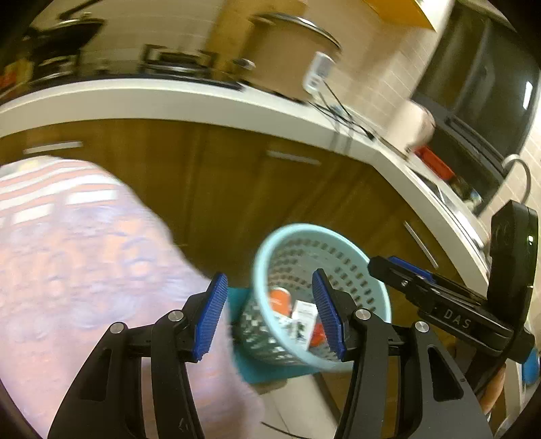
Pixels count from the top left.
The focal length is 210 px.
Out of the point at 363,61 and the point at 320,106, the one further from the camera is the point at 363,61.
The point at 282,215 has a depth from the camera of 58.5 centimetres.
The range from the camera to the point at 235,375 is 17.1 centimetres.
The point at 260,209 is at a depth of 53.3 centimetres.
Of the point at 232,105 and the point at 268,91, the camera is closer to the point at 232,105.
